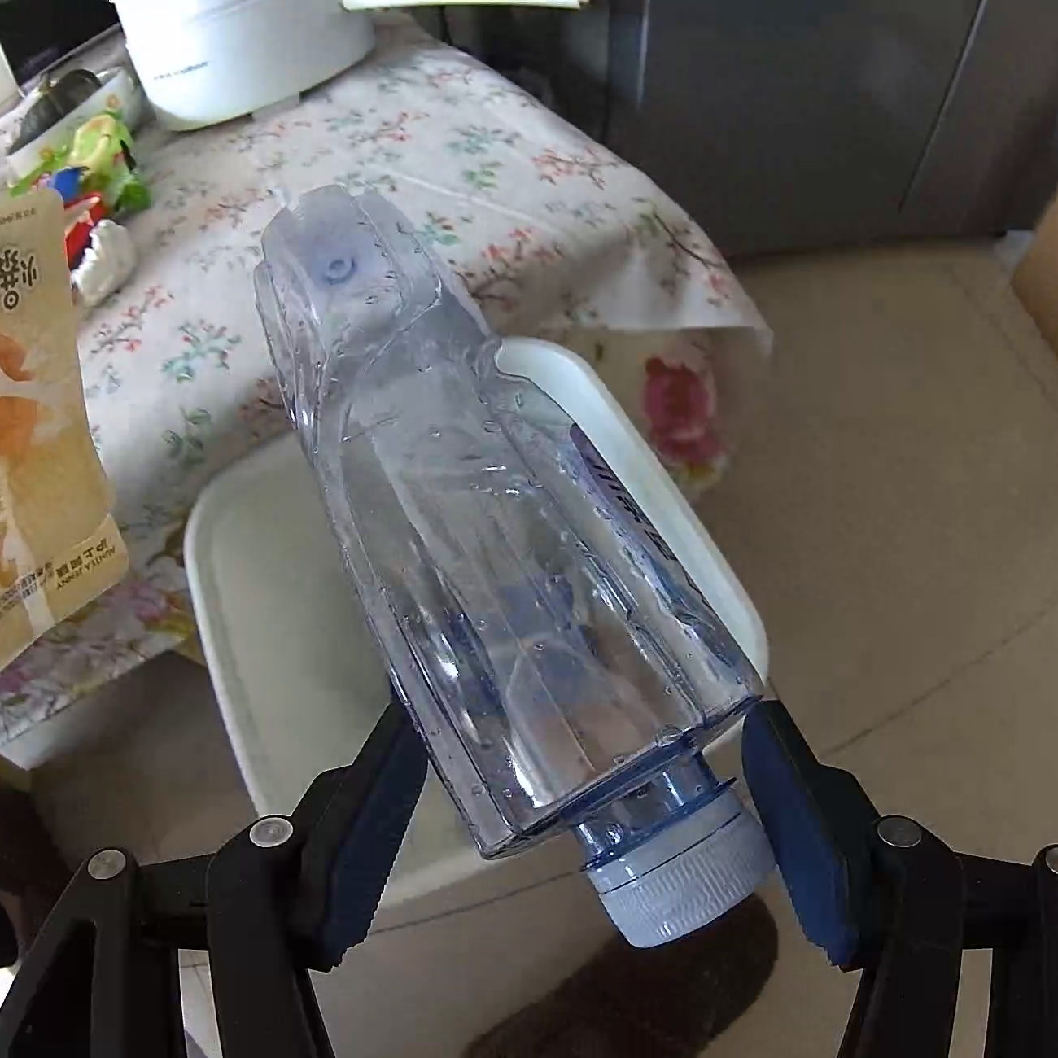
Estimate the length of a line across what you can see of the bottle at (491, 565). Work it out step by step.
True span ≈ 5.7 cm
Endpoints: (372, 630), (627, 493)
Span in pixels = √((627 - 372)² + (630 - 493)²) = 289 px
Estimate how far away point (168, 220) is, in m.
0.28
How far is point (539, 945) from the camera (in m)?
0.39
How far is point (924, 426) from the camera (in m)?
0.59
